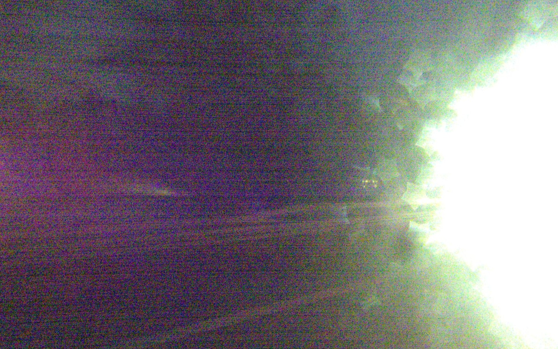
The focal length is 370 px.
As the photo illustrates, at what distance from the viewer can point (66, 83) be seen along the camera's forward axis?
9.04 metres

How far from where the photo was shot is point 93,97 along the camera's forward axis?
974 centimetres

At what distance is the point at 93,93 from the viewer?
959 cm

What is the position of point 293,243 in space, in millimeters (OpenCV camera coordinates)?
(397, 1681, 9242)

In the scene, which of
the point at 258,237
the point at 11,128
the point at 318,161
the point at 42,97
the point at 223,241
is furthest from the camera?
the point at 318,161

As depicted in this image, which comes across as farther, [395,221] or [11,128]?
[395,221]

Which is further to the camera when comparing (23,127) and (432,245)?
(23,127)

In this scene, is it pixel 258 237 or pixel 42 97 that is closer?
pixel 258 237

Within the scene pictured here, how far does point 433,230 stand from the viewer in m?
12.1

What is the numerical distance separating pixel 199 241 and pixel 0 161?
18.8 feet

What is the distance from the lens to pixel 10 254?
221 inches

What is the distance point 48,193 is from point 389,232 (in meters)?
10.6

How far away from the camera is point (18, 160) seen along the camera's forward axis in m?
9.99

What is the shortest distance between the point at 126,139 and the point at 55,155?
215cm

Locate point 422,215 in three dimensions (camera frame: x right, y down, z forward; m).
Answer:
(5.00, 1.36, 12.42)

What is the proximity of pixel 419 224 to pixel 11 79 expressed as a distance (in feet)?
42.5

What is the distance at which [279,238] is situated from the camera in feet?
31.6

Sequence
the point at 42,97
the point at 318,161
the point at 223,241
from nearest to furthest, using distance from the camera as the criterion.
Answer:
1. the point at 223,241
2. the point at 42,97
3. the point at 318,161

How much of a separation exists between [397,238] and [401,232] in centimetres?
93

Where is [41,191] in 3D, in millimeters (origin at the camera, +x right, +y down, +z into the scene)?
(-7334, 515, 11728)

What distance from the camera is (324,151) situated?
2460cm

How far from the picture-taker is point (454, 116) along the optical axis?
42.6 metres

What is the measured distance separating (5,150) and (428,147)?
83.5 feet
